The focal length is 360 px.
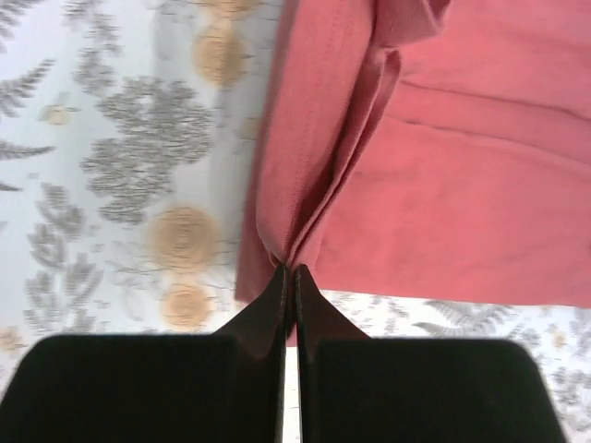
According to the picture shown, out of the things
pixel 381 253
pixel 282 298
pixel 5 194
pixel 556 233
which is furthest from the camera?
pixel 556 233

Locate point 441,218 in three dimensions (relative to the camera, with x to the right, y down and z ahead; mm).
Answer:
(100, -5, 249)

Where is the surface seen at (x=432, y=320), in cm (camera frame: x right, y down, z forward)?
(10.3, 7.1, 27.1)

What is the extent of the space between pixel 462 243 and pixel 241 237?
0.510 ft

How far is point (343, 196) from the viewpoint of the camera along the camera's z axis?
0.739 feet

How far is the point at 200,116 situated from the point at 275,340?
0.160 meters

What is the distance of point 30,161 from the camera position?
0.614 ft

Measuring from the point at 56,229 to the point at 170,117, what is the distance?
0.087 metres

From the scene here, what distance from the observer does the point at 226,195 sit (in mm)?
215

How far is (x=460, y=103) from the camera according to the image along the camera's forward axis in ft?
0.767

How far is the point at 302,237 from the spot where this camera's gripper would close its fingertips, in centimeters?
1.5

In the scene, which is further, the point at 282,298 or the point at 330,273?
the point at 330,273

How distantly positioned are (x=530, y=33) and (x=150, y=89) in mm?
238

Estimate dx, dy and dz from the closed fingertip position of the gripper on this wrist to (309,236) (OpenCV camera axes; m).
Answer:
(0.007, -0.014, 0.005)

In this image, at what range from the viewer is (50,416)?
0.098ft

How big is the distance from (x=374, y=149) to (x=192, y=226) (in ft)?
0.393

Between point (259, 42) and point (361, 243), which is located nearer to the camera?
point (259, 42)

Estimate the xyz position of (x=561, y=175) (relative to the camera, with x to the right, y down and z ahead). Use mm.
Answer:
(196, -37, 264)

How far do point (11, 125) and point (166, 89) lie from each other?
0.079 meters

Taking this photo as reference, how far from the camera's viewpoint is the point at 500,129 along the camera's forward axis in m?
0.244

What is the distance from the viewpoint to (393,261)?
247 mm

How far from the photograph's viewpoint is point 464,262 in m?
0.261

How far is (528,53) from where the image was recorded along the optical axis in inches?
9.22

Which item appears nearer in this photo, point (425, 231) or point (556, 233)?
point (425, 231)

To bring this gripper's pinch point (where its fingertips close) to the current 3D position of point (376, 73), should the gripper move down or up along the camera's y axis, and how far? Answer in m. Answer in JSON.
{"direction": "up", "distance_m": 0.094}

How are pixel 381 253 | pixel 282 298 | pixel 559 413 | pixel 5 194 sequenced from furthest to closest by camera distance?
pixel 559 413 → pixel 381 253 → pixel 5 194 → pixel 282 298

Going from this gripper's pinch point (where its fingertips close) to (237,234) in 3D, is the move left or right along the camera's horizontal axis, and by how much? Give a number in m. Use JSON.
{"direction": "left", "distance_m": 0.034}
